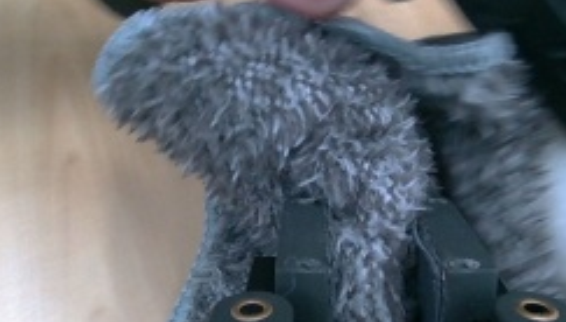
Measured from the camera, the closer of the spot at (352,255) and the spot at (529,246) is the spot at (352,255).
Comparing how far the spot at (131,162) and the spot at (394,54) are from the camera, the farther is the spot at (131,162).
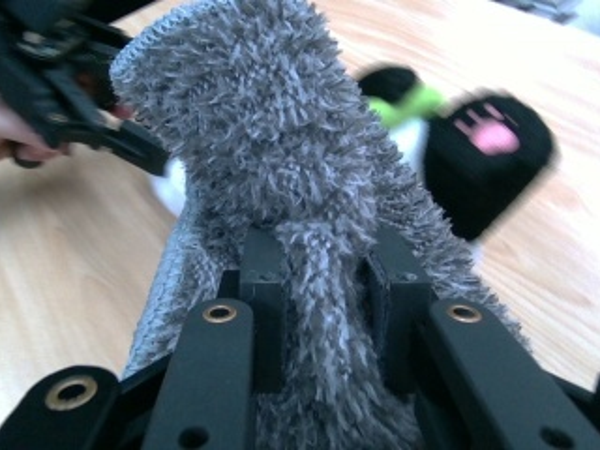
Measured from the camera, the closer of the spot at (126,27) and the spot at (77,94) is the spot at (77,94).
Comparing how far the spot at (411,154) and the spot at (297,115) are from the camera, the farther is the spot at (411,154).
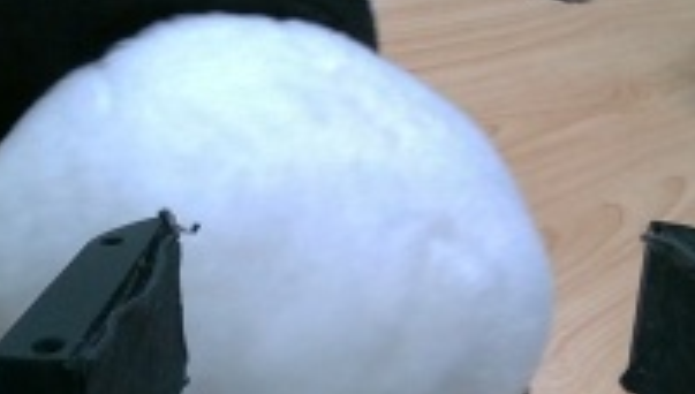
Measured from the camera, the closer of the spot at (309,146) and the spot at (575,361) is the spot at (309,146).
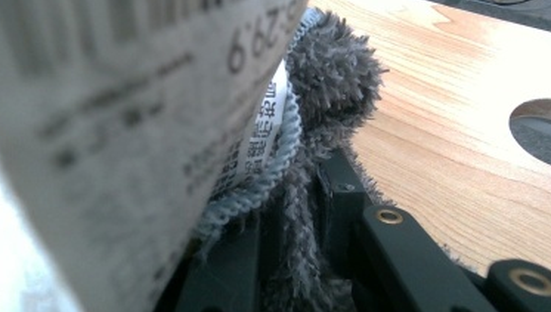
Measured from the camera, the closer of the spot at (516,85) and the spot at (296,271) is the spot at (296,271).
